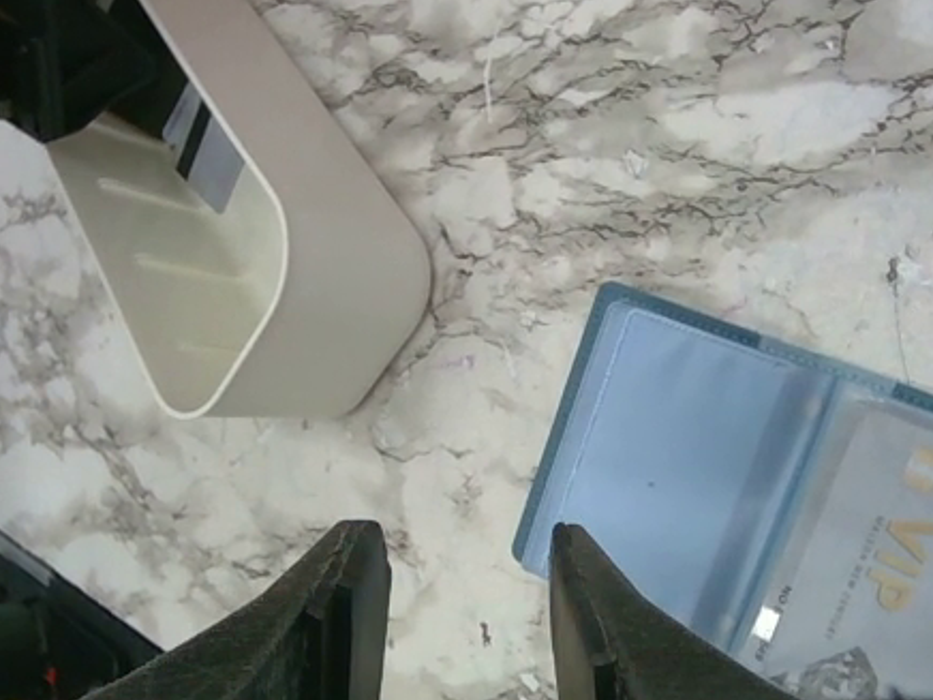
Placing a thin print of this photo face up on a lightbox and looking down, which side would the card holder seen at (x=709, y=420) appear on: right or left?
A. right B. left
A
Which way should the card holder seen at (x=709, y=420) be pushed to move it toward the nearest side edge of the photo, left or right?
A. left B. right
B
